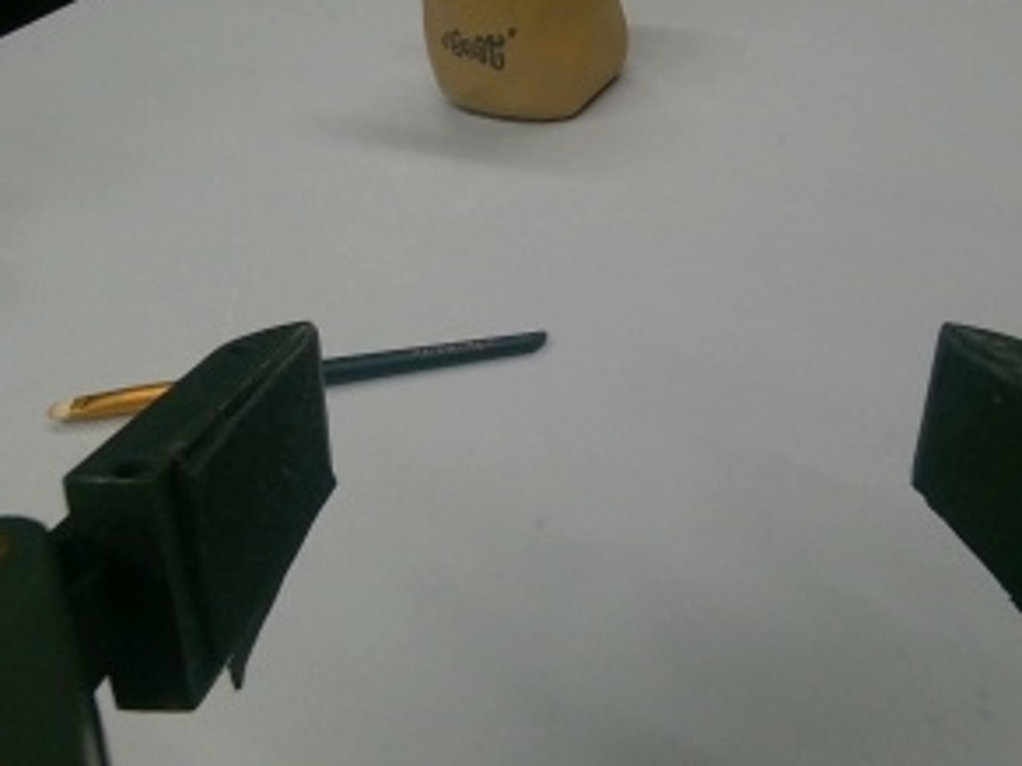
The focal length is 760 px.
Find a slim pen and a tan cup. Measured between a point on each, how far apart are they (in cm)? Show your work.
Slim pen: pixel (92, 403), depth ~ 22.3 cm
Tan cup: pixel (523, 19), depth ~ 28.1 cm
Offset in the image plane ~ 18.5 cm
Depth offset = 28.1 - 22.3 = 5.8 cm
Total distance = sqrt(offset in the image plane**2 + depth offset**2) = sqrt(18.5**2 + 5.8**2) = 19.4 cm
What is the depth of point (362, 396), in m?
0.216
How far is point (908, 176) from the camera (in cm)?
24.8
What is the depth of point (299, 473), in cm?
8.6
